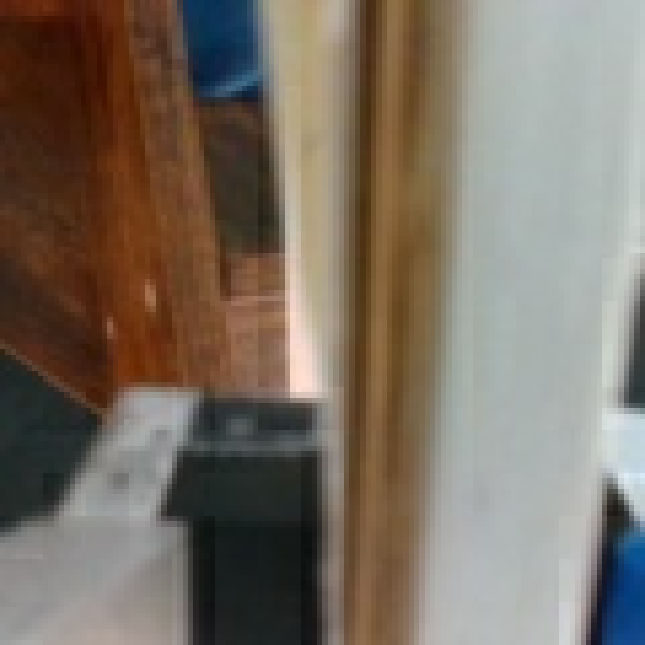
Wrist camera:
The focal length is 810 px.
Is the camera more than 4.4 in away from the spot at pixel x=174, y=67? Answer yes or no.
Yes.
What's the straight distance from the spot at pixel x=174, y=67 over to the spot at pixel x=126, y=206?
My estimate is 49 mm.
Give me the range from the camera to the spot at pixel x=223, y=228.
It's 348 mm away.
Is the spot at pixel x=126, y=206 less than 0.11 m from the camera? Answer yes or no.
No.
